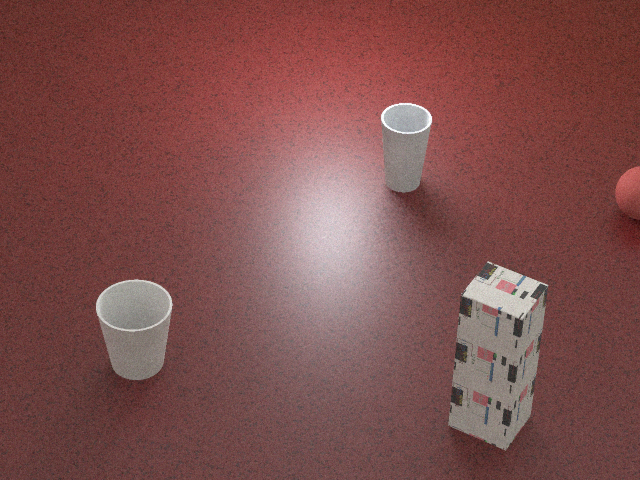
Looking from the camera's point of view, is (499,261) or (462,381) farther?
(499,261)

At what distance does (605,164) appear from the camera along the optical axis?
2563 mm

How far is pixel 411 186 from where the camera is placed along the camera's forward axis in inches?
98.51

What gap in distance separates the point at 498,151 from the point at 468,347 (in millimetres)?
568

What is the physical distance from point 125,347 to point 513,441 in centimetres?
47.5

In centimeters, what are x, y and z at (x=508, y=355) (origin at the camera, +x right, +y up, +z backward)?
(21.2, -13.0, -205.0)

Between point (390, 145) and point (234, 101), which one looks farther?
point (234, 101)

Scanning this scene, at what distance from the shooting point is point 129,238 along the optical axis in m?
2.421

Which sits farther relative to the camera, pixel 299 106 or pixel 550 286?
pixel 299 106

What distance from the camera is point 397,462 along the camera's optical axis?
2.127 m

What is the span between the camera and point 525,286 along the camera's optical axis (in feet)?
6.713

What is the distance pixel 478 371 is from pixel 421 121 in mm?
502

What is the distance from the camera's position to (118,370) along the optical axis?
221.8 centimetres

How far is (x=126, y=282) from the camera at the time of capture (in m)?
2.214

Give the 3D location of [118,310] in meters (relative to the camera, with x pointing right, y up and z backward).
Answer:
(-0.247, -0.086, -2.229)

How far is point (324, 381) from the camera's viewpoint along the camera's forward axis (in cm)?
222.5

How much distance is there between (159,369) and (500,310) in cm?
45.8
